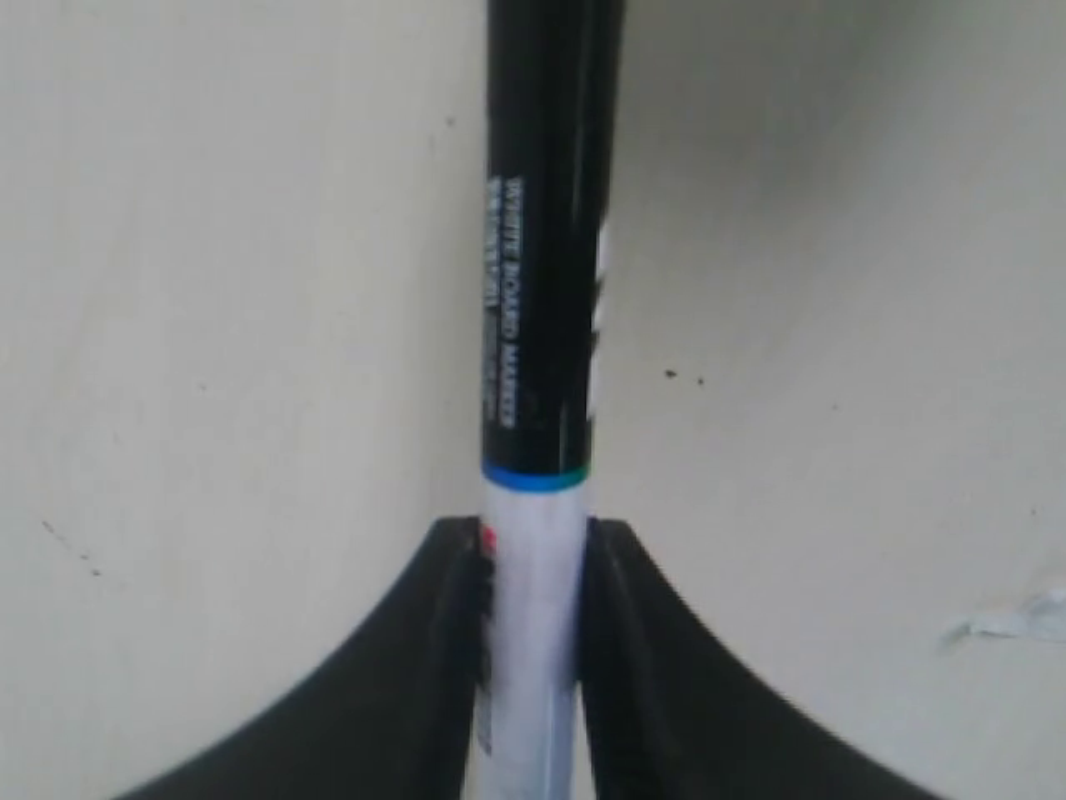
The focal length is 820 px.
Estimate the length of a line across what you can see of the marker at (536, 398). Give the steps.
True span ~ 1.3 cm
Opposite edges: (481, 398), (593, 400)
Span in the image = sqrt((593 - 481)**2 + (400 - 398)**2) = 112 px
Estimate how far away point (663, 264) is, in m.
0.14
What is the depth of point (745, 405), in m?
0.15
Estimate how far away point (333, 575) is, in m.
0.18
